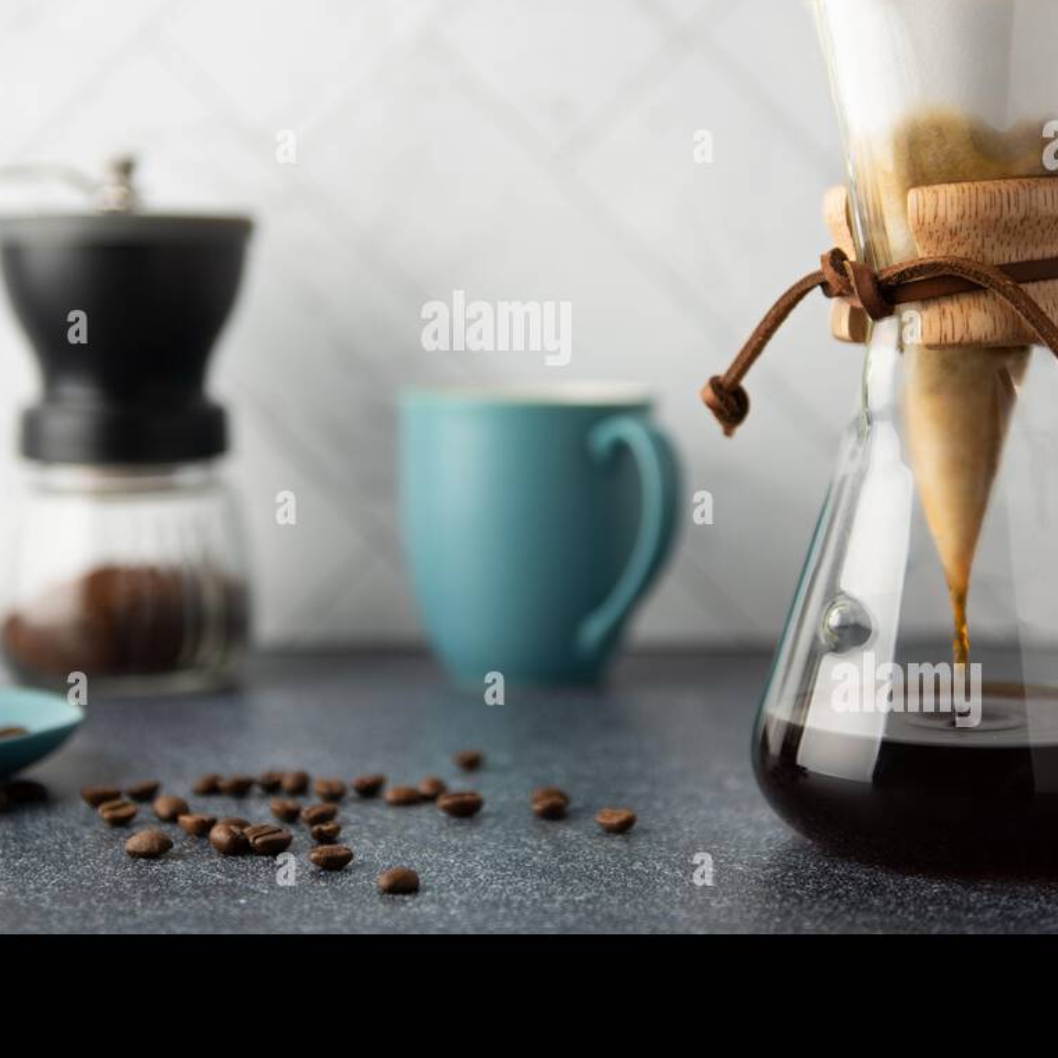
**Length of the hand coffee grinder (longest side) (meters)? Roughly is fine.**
I make the hand coffee grinder about 0.18m.

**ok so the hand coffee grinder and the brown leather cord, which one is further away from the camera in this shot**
the hand coffee grinder

